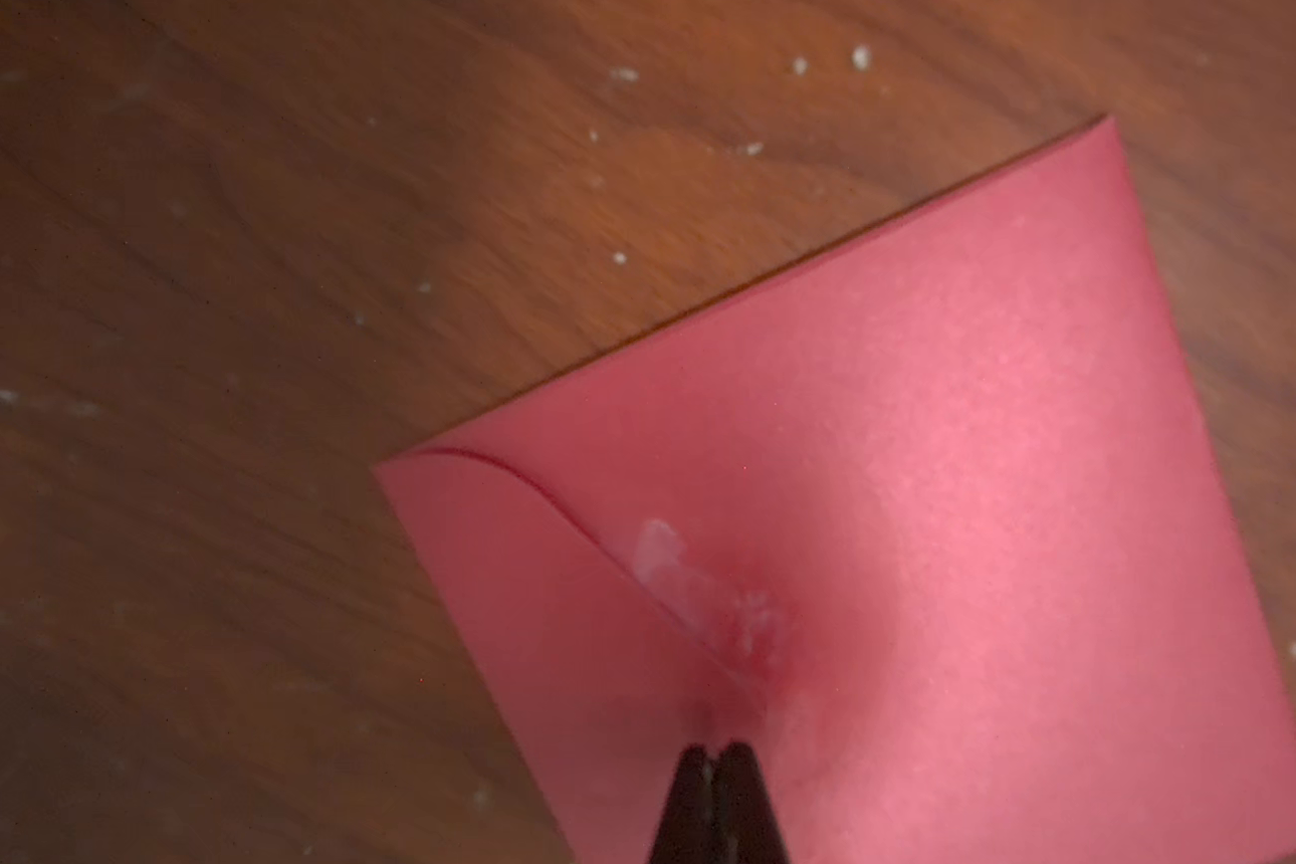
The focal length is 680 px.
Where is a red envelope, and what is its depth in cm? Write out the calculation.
Position in the image: (852, 529)
Edges: (539, 784), (1219, 479)
Size in the image = √((1219 - 539)² + (784 - 479)²) = 745 px
Real size ≈ 11.0 cm
Distance from the camera = focal length · real size / size in the image = 680 · 11.0 / 745 = 10.0 cm
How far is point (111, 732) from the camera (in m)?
0.105
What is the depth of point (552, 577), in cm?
9.9
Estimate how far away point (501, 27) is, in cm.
8.8
